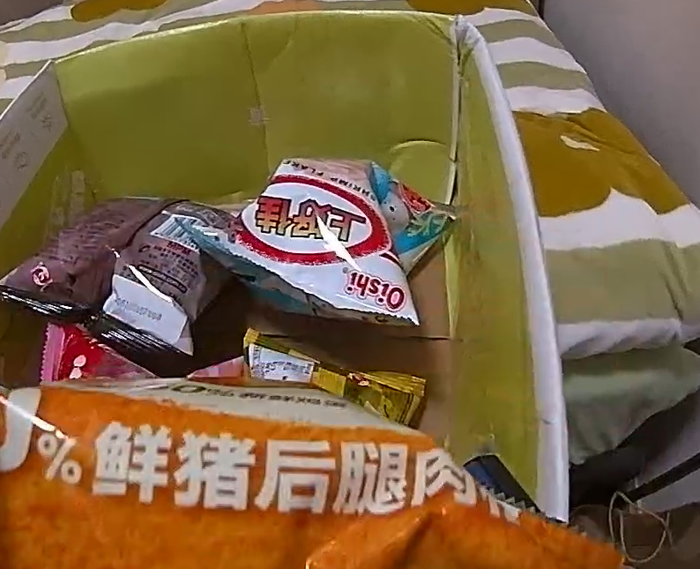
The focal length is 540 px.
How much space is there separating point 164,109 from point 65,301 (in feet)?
0.459

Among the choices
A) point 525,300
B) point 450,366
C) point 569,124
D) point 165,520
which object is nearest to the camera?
point 165,520

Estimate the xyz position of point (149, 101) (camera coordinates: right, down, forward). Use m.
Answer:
(-0.117, -0.113, 0.298)

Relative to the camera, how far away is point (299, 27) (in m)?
0.278

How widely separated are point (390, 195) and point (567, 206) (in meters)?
0.310

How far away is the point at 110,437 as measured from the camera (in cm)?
5.7

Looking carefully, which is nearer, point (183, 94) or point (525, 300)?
point (525, 300)

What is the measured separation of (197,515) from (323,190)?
0.192m

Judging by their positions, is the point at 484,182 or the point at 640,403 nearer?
the point at 484,182

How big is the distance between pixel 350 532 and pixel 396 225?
232 millimetres

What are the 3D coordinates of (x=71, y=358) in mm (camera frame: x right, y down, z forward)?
(-117, 32, 207)

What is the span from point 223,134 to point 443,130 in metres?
0.134

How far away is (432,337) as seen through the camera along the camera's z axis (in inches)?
10.96

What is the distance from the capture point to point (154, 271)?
23.2cm

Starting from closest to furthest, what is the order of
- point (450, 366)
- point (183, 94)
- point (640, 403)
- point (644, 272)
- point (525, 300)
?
point (525, 300) → point (450, 366) → point (183, 94) → point (644, 272) → point (640, 403)

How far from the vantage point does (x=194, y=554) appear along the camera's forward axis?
0.187ft

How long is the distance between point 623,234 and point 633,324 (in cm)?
8.5

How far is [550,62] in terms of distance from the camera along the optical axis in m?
0.760

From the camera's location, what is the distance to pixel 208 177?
33.8cm

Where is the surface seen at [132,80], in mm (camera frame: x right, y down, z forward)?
(-124, -124, 289)

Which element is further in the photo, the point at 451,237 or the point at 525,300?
the point at 451,237

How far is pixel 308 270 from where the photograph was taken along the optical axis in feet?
0.713

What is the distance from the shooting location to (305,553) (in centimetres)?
6.1
